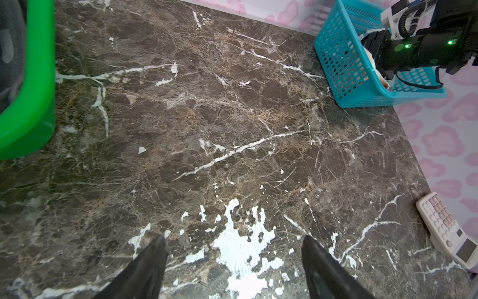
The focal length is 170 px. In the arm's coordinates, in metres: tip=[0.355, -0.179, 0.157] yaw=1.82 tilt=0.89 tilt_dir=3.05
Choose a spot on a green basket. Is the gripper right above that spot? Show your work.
Green basket: pixel (37, 90)
Spot straight below the gripper: (188, 230)
Error right in the image ≈ -0.135 m
Error up in the image ≈ 0.098 m
Image right, in the arm's axes = (cos(yaw), sin(yaw)) = (cos(1.82), sin(1.82)) = (-0.247, 0.969)
Image up, in the arm's axes = (-sin(yaw), cos(yaw)) = (-0.969, -0.247)
Move = error right × image right + error up × image up = -0.135 × (-0.247, 0.969) + 0.098 × (-0.969, -0.247) = (-0.062, -0.155) m
Goal = tip + move = (0.355, -0.179) + (-0.062, -0.155) = (0.293, -0.334) m
Length of the move = √((-0.062)² + (-0.155)²) = 0.167 m
Lined up (within 0.02 m)? 0.167 ≥ 0.02, so no
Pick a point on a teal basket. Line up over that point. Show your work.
Teal basket: pixel (357, 88)
Spot straight below the gripper: (188, 230)
Error right in the image ≈ 0.328 m
Error up in the image ≈ 0.255 m
Image right, in the arm's axes = (cos(yaw), sin(yaw)) = (cos(1.82), sin(1.82)) = (-0.247, 0.969)
Image up, in the arm's axes = (-sin(yaw), cos(yaw)) = (-0.969, -0.247)
Move = error right × image right + error up × image up = 0.328 × (-0.247, 0.969) + 0.255 × (-0.969, -0.247) = (-0.328, 0.255) m
Goal = tip + move = (0.355, -0.179) + (-0.328, 0.255) = (0.027, 0.076) m
Length of the move = √((-0.328)² + 0.255²) = 0.415 m
Already lined up (within 0.02 m)? 0.415 ≥ 0.02, so no
